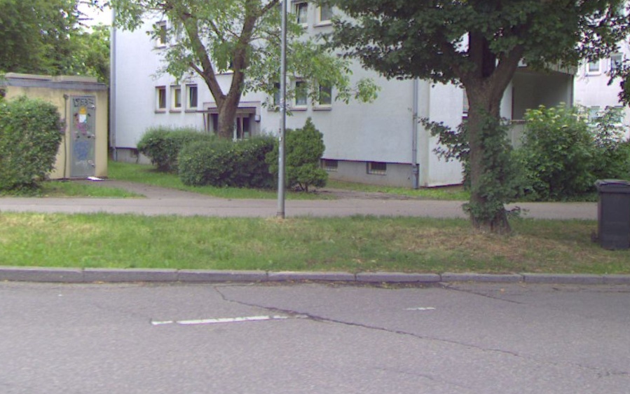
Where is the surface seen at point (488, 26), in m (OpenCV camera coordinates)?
(2.17, -2.08, 8.91)

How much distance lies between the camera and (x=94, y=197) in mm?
13517

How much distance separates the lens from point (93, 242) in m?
8.04

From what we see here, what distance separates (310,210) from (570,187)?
10152 mm

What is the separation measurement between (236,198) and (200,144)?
367 centimetres

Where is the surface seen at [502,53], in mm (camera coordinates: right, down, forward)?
(2438, -1819, 9293)

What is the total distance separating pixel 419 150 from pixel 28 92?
11.6 meters

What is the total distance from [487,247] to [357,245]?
65.0 inches

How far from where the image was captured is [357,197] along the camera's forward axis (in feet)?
52.3

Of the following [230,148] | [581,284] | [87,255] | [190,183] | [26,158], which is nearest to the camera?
[87,255]

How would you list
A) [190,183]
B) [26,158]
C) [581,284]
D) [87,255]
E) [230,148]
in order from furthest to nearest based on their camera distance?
[230,148] > [190,183] > [26,158] > [581,284] > [87,255]

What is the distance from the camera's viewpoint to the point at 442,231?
9.71 metres

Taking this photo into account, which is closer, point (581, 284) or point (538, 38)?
point (581, 284)

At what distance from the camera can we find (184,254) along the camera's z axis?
8.06 meters

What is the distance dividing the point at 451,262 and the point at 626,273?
6.89ft

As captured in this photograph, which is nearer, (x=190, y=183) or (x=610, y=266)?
(x=610, y=266)

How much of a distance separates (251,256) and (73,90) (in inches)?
493

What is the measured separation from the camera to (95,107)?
19026mm

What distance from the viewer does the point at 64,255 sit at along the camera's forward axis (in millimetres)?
7450

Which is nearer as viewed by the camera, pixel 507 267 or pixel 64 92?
pixel 507 267

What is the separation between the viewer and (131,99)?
3121cm

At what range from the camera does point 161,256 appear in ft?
25.8

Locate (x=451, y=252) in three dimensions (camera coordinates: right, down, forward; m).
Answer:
(1.66, 0.63, 8.84)
